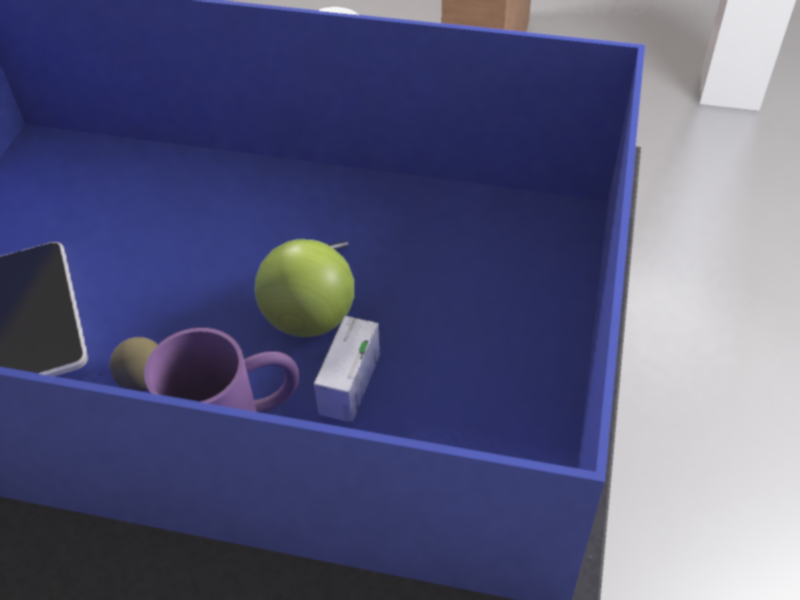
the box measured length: 7.9 cm
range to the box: 71.2 cm
